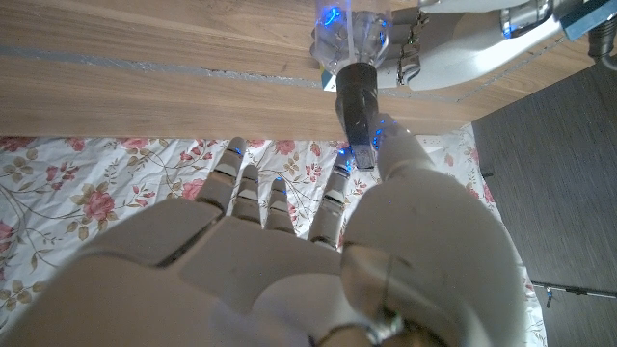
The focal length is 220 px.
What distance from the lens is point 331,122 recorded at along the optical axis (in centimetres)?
58.5

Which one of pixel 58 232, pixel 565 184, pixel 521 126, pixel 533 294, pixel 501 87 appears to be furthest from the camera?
pixel 521 126

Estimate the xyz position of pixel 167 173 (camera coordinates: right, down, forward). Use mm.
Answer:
(-353, -18, 525)

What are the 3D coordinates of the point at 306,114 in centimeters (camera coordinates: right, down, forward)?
(-1.5, -14.9, 52.0)

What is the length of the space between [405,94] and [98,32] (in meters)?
0.536

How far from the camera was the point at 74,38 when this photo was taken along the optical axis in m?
0.261

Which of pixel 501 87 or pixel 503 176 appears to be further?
pixel 503 176

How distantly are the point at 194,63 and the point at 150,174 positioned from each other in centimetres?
31.8

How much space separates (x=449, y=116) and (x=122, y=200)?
896 mm

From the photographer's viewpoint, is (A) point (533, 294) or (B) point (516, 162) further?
(B) point (516, 162)

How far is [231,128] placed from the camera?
534 millimetres

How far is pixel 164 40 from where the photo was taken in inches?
11.04

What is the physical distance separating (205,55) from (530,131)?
1.991 meters

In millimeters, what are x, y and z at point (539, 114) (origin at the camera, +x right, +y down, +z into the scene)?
(1489, -405, 1415)

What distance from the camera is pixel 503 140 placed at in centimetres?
157.2

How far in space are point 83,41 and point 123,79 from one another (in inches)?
2.63

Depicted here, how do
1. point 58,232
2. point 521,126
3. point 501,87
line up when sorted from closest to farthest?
1. point 58,232
2. point 501,87
3. point 521,126

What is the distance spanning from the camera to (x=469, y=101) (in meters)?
0.591

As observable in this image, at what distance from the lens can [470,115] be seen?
0.681m

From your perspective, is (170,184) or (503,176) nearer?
(170,184)

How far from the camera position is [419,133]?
777mm

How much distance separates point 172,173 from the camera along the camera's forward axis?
52.9cm

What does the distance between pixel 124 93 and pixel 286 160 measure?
0.373 meters
